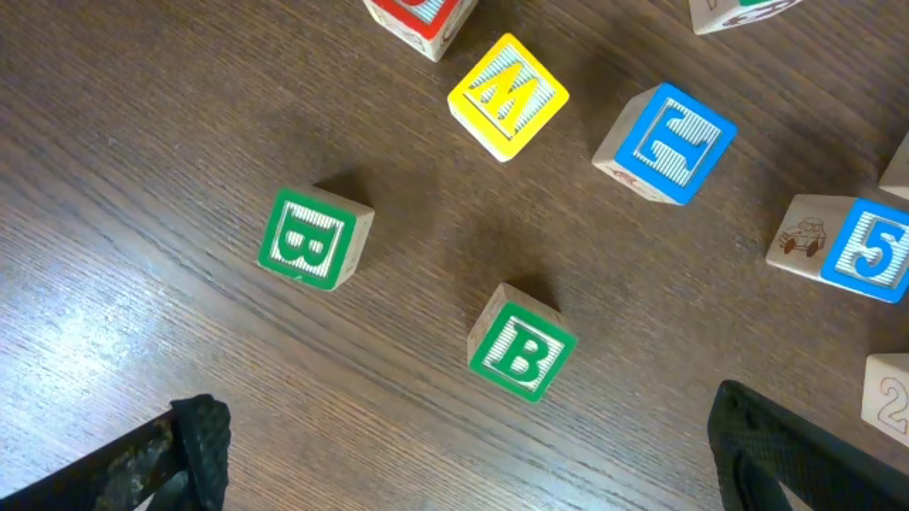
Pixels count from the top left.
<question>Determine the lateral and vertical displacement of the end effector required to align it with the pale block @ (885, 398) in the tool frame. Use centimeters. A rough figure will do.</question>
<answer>Shift 18 cm right and 6 cm down.</answer>
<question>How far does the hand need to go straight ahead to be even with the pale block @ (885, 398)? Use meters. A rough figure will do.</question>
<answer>Estimated 0.07 m.</answer>
